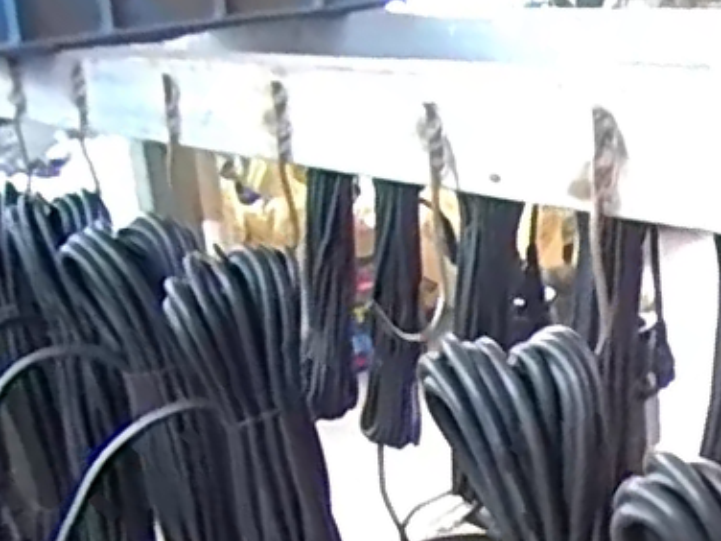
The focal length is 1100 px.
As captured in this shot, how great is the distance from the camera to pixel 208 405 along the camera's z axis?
2.090 feet

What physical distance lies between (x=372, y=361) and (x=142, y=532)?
0.323 metres

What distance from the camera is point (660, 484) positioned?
0.373 meters

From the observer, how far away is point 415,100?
53.6 centimetres

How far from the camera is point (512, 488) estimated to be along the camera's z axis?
44.6 cm

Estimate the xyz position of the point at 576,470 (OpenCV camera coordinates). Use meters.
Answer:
(0.087, 0.081, 0.442)

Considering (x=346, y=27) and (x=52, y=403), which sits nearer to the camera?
(x=52, y=403)

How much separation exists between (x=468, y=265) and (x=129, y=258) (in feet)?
1.240

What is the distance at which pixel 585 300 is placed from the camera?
0.890m

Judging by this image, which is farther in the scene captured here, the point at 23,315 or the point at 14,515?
the point at 23,315

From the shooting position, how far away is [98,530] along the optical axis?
2.580 ft

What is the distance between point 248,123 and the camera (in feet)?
2.253

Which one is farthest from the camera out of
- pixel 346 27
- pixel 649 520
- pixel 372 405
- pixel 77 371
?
pixel 372 405

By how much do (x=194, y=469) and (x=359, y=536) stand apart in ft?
2.669

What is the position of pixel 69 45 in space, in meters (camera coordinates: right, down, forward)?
(-0.193, -0.150, 0.738)

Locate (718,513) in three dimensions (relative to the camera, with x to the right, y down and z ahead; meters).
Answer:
(0.118, 0.080, 0.361)

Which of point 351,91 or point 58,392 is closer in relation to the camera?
point 351,91

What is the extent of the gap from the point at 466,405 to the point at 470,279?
0.540 metres

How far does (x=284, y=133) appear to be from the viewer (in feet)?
1.968

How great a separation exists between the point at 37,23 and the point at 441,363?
1.497ft

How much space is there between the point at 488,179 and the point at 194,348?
20.1 centimetres

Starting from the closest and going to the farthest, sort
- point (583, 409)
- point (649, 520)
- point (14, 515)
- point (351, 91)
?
point (649, 520) → point (583, 409) → point (351, 91) → point (14, 515)

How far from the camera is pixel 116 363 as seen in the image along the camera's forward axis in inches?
29.25
